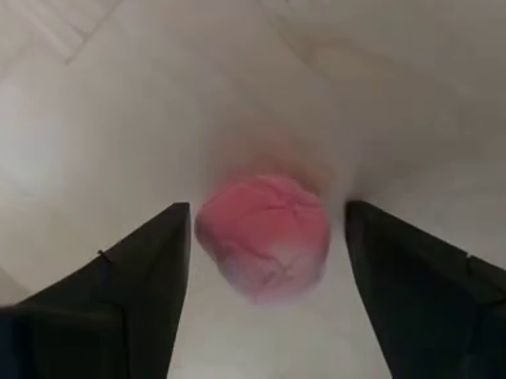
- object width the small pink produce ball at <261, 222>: 1.2 inches
